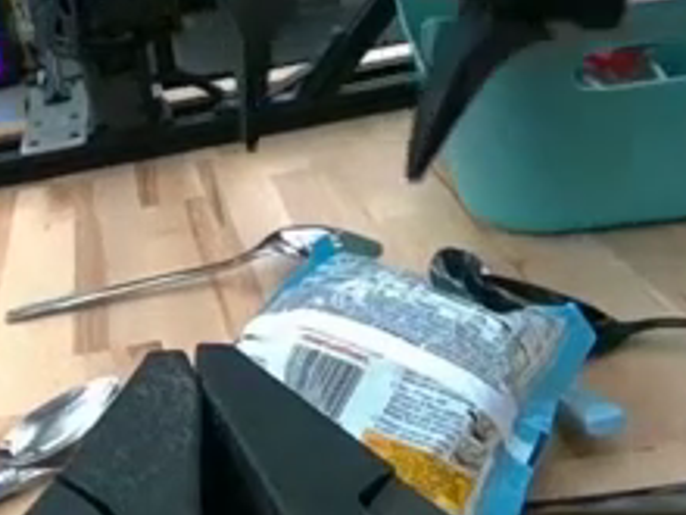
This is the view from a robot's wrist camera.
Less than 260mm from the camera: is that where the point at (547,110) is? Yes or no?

no

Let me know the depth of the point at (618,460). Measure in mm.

~384mm

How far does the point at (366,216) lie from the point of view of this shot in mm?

~590mm

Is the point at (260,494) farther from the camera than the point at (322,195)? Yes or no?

no

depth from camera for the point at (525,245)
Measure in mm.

~548mm

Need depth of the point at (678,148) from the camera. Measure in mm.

~529mm

